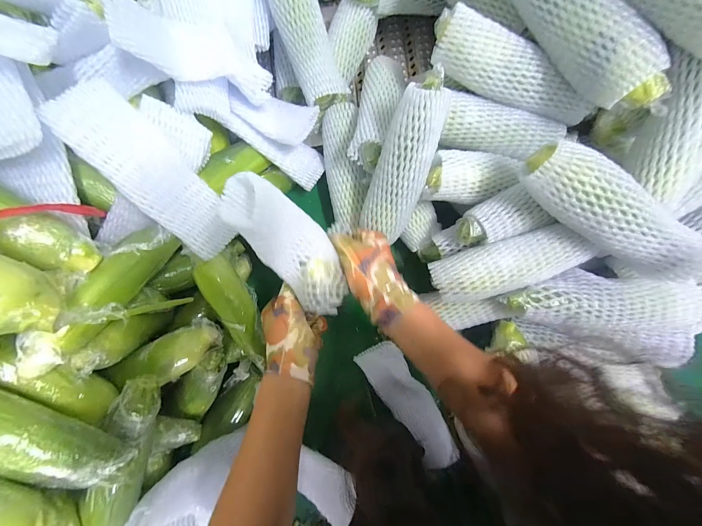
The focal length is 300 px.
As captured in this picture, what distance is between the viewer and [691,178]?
322mm

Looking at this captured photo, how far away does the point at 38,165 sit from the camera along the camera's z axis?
0.310 meters

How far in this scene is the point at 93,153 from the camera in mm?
298

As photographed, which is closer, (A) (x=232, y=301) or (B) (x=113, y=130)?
(B) (x=113, y=130)

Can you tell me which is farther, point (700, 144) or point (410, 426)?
point (410, 426)

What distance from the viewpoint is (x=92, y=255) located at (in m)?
0.306

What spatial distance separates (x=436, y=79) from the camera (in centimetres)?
34.3

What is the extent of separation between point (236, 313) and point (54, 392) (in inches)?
7.51

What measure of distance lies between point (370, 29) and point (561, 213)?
16.48 inches

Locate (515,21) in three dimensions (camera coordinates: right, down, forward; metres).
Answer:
(0.206, -0.303, 0.377)

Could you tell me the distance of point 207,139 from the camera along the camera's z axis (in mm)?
363

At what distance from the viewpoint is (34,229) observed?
274 mm

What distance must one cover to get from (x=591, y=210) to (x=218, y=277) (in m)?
0.453

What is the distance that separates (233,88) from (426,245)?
0.369m

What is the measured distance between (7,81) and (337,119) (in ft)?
1.151

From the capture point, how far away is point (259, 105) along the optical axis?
0.453 m

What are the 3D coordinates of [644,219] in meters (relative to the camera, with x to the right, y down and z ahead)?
(0.306, -0.046, 0.314)

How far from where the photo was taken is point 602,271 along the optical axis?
451mm

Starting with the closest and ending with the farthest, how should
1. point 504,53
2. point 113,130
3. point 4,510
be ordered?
point 4,510 < point 113,130 < point 504,53

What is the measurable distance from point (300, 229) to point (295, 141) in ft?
0.664

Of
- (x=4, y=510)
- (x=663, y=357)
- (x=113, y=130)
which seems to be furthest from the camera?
(x=663, y=357)

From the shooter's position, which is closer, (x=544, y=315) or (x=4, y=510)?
(x=4, y=510)

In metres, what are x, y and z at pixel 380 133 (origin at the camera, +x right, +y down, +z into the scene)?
(0.039, -0.172, 0.402)
